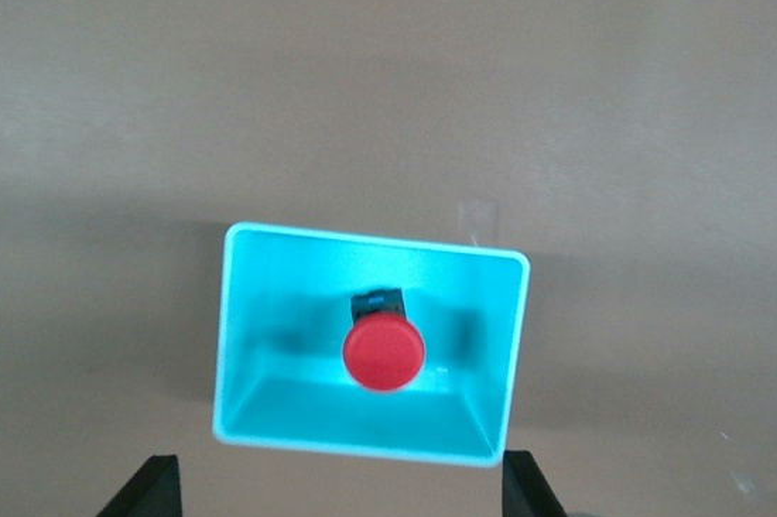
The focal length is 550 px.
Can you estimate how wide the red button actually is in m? 0.036 meters
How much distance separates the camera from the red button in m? 0.252 meters
